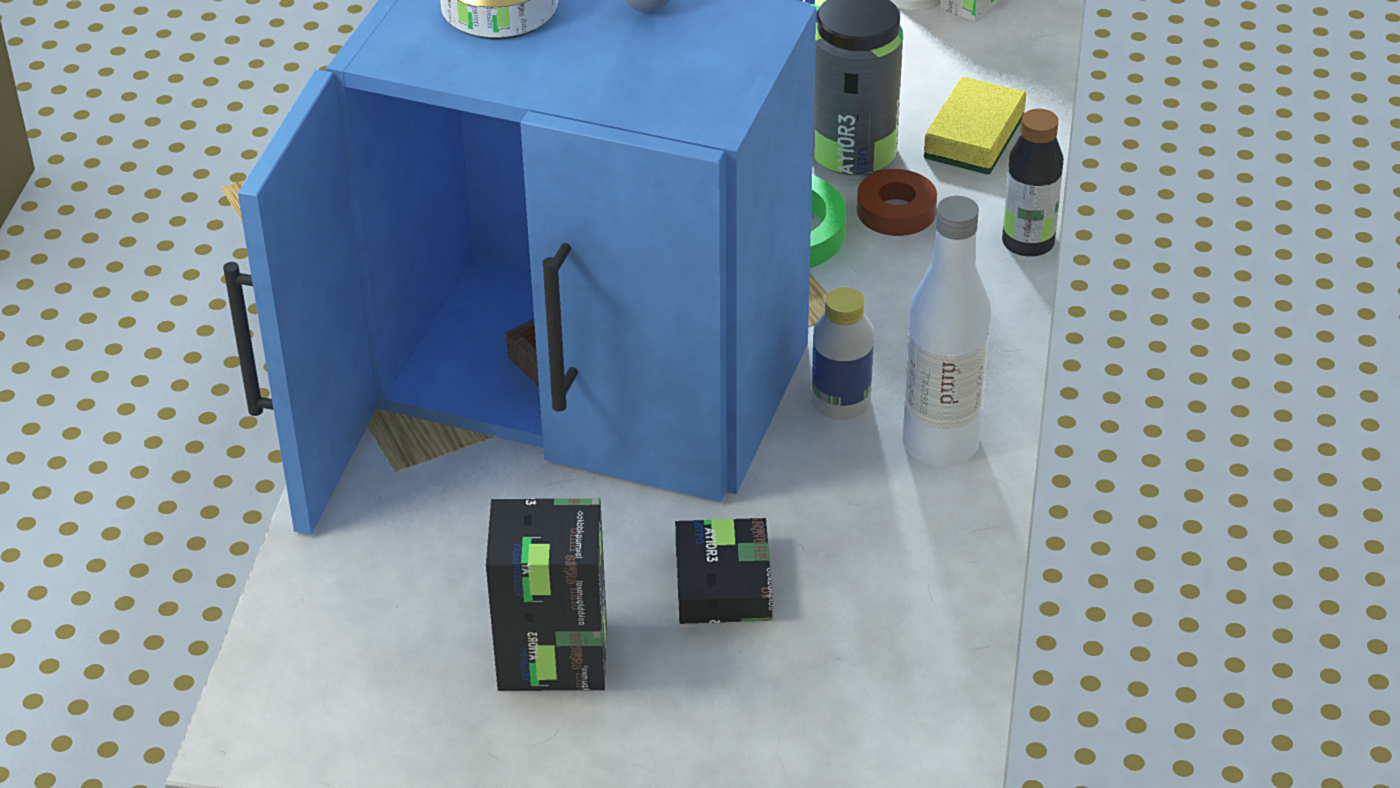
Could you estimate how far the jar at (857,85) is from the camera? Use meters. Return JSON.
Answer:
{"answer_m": 2.20}
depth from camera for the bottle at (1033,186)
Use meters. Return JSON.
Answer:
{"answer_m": 2.14}
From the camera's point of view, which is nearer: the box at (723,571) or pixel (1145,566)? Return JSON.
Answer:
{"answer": "box at (723,571)"}
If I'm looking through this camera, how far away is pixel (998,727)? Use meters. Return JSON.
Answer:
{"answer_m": 1.81}
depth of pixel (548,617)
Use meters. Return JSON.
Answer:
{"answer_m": 1.79}
